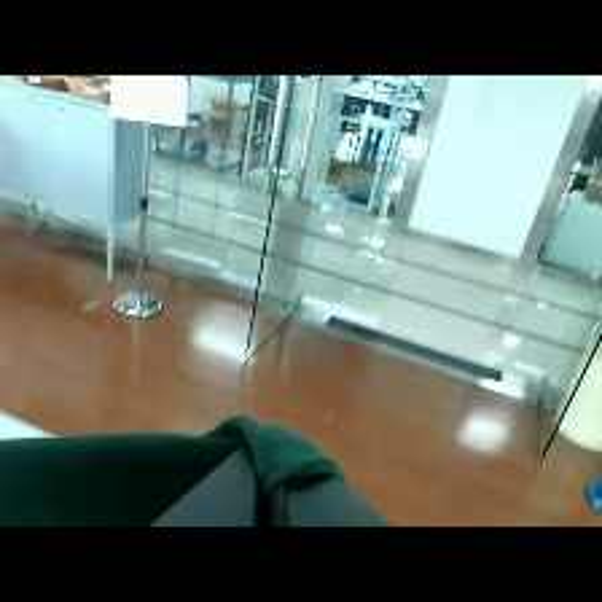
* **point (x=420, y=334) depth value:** 2.174 meters
